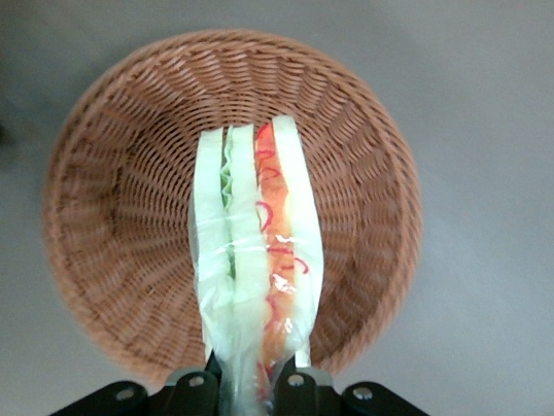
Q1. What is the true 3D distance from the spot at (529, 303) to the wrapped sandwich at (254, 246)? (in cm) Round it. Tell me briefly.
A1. Estimated: 35 cm.

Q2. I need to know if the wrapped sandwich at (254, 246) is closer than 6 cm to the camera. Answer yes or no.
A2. No

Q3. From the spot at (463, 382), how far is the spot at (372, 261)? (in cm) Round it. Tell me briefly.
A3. Around 17 cm, point to point.

